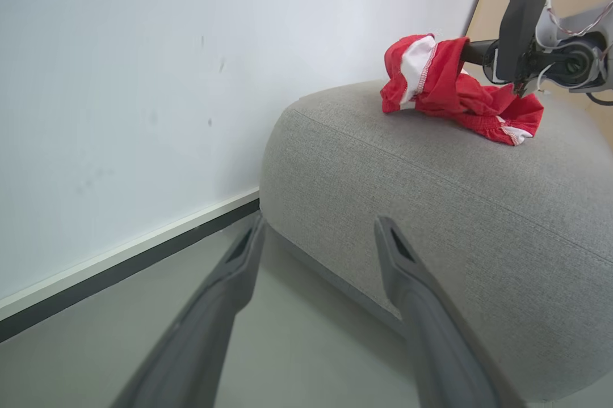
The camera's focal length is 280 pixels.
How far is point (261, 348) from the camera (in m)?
0.438
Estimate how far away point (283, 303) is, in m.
0.509
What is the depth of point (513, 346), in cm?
31.6
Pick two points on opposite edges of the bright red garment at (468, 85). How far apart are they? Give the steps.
Actual span ~ 21.2 cm
Endpoints: (385, 64), (541, 104)
Apparent span = sqrt((541 - 385)**2 + (104 - 64)**2) = 161 px
